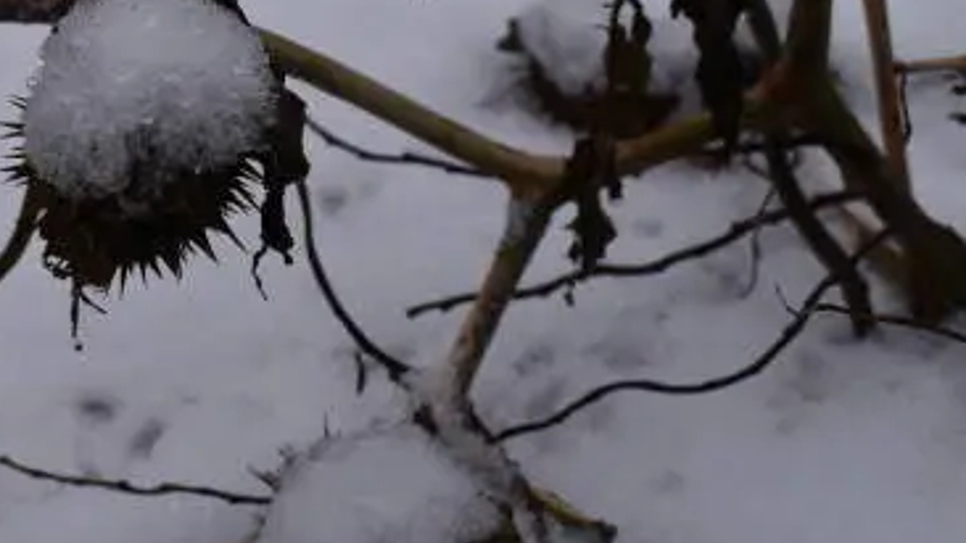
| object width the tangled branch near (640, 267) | 0.003 metres. |
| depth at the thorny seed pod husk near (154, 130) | 0.355 metres. |
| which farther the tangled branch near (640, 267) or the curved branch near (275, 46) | The tangled branch. |
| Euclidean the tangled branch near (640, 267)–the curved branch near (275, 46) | 0.151 metres. |
